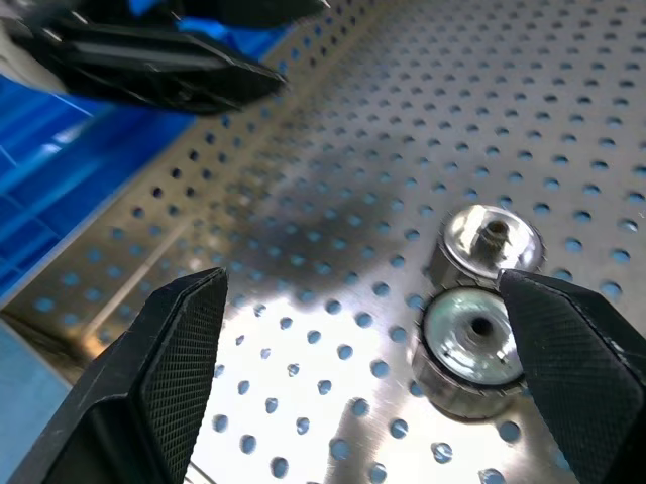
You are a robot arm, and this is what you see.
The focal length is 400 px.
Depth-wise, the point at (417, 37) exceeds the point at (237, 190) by 0.05 metres.
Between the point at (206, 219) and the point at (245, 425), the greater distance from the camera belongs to the point at (206, 219).
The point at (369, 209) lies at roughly 0.20 metres from the camera.
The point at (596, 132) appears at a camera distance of 0.18 metres.
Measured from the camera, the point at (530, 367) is 0.09 metres away.
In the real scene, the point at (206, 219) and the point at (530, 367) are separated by 0.18 metres, point to point.
